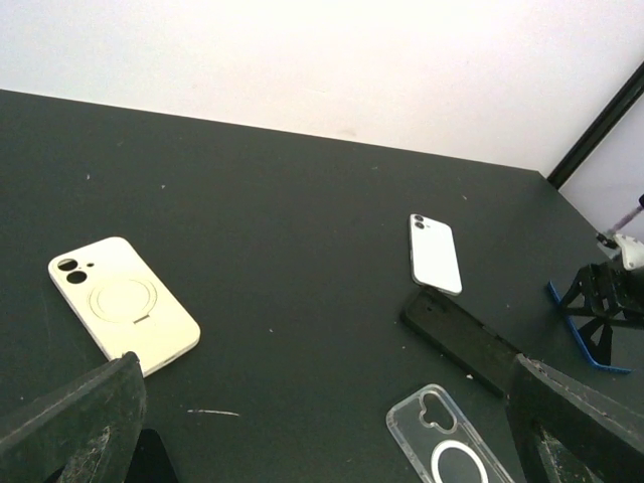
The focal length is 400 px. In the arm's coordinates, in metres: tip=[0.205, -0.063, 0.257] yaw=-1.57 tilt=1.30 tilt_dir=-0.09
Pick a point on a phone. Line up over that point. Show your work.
Phone: pixel (122, 302)
Going straight down, the gripper lands: below the image
Error right in the image ≈ -0.121 m
Error up in the image ≈ 0.181 m
Image right, in the arm's axes = (cos(yaw), sin(yaw)) = (cos(-1.57), sin(-1.57)) = (0.001, -1.000)
Image up, in the arm's axes = (-sin(yaw), cos(yaw)) = (1.000, 0.001)
Move = error right * image right + error up * image up = -0.121 * (0.001, -1.000) + 0.181 * (1.000, 0.001) = (0.181, 0.121) m
New position = tip + move = (0.205, -0.063) + (0.181, 0.121) = (0.386, 0.058) m
Distance to move = sqrt(0.181^2 + 0.121^2) = 0.218 m
Lined up before the move (within 0.02 m)? 0.218 >= 0.02, so no
